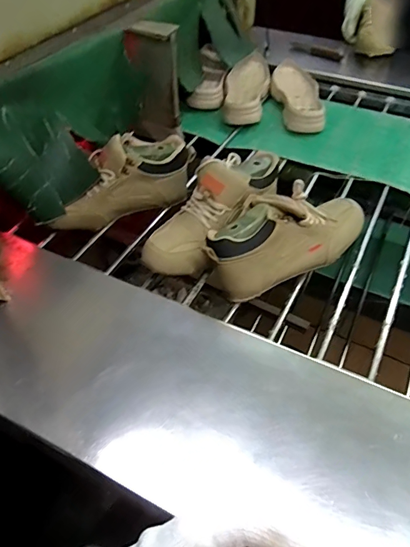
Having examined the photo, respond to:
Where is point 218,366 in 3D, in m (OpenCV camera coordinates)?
(0.017, 0.117, 0.533)

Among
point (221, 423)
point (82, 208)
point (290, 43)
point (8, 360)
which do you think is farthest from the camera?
point (290, 43)

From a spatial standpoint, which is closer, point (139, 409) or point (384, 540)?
point (384, 540)

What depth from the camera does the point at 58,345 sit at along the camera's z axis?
559 millimetres

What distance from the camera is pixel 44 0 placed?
682 mm

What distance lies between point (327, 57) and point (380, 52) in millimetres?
130

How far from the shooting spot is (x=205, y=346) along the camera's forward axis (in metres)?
0.551

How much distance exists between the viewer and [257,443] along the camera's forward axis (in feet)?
1.525

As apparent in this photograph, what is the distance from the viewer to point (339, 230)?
0.647 m

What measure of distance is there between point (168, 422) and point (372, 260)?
0.823m

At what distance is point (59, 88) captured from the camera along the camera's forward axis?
660mm

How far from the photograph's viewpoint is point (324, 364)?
21.06 inches

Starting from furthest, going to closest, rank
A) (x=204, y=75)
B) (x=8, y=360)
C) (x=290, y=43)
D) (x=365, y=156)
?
(x=290, y=43)
(x=204, y=75)
(x=365, y=156)
(x=8, y=360)

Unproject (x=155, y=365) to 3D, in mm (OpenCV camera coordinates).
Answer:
(-62, 115, 531)

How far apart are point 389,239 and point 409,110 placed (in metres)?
0.326

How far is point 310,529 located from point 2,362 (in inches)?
16.35

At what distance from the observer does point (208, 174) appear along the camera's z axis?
2.140 feet

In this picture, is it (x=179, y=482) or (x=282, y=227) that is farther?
(x=282, y=227)

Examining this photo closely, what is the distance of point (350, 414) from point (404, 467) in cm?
7.3

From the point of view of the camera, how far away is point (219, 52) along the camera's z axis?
3.478 feet

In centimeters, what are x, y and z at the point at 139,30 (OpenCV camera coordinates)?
(-11.6, -42.6, 74.2)

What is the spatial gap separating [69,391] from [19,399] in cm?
5.7

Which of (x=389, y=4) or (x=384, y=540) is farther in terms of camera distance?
(x=389, y=4)
